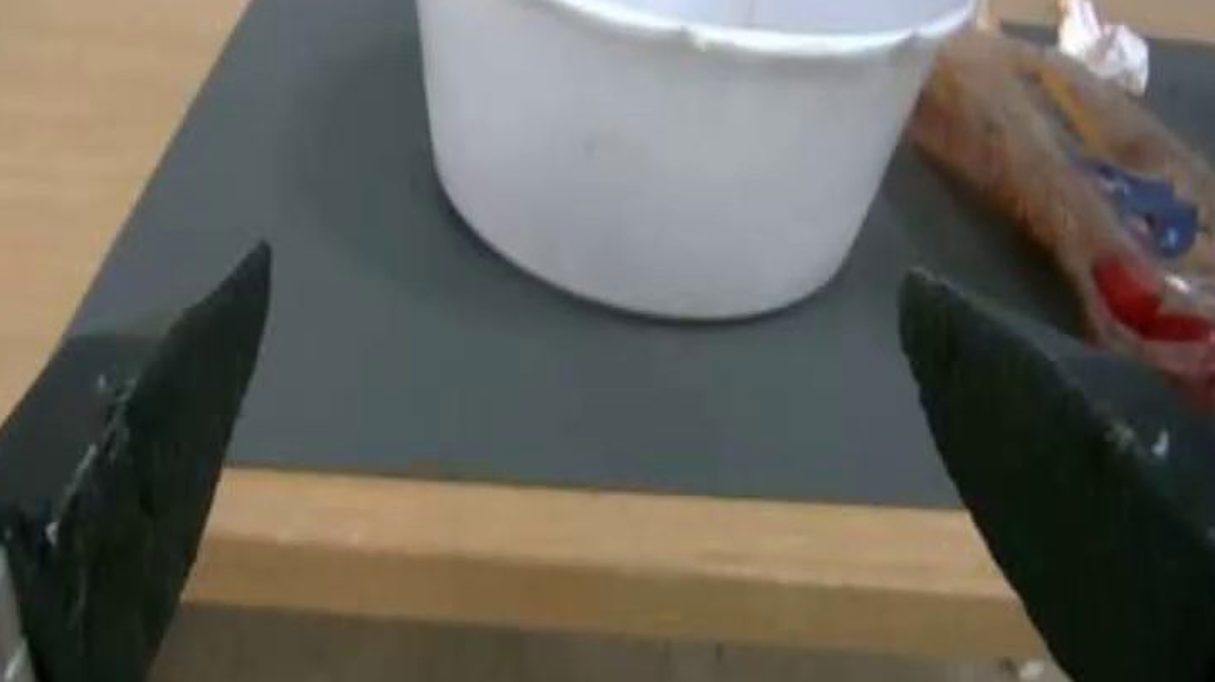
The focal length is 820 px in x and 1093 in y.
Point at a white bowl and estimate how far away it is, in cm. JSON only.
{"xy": [684, 36], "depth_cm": 24.0}
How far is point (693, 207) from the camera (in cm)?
27.5
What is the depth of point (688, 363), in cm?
28.8
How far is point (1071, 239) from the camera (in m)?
0.309
